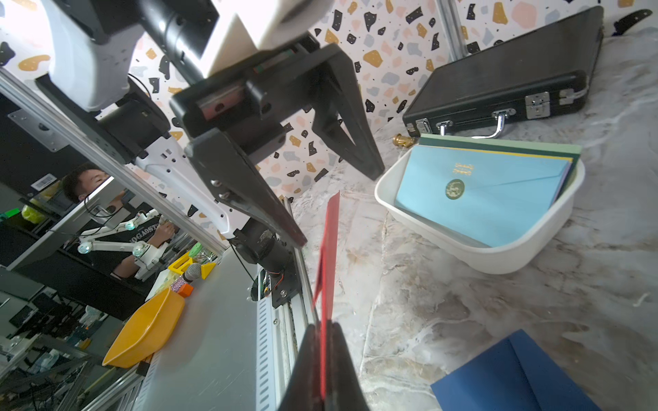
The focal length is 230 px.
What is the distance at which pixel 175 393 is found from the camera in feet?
1.58

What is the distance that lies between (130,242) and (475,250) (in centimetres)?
156.0

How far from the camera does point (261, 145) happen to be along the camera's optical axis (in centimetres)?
17.3

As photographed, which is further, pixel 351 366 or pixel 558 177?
pixel 558 177

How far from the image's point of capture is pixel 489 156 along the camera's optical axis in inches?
12.15

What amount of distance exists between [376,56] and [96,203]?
39.71 inches

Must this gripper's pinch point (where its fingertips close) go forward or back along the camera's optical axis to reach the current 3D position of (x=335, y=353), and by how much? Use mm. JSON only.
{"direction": "back", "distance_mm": 21}

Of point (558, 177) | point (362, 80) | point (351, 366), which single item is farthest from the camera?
point (362, 80)

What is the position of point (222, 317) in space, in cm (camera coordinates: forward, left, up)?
(55.8, 24.6, -25.8)

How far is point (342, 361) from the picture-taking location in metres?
0.07

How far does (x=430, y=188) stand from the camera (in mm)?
378

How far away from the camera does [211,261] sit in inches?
32.89

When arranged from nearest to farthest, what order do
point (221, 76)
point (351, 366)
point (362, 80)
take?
point (351, 366)
point (221, 76)
point (362, 80)

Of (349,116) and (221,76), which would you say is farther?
(349,116)

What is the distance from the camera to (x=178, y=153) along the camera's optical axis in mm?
390

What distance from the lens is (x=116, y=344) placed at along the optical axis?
26.93 inches

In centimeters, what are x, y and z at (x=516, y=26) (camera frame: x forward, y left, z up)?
(56.8, -47.7, 41.0)

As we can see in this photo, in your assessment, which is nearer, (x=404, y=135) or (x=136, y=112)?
(x=136, y=112)

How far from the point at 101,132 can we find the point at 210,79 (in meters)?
0.32

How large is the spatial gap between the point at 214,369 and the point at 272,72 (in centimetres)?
53.5

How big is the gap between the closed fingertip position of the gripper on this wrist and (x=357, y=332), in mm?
274

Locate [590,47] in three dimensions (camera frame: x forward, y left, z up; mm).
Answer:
(339, -393, 215)

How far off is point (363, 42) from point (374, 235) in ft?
1.85

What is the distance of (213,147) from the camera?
0.388 ft

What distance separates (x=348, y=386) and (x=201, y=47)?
0.570ft

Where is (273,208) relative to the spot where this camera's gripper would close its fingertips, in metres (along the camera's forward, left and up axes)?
(0.036, 0.029, 0.048)

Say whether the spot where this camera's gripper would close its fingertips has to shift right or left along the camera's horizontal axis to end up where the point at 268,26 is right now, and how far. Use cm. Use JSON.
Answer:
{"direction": "left", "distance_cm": 2.3}
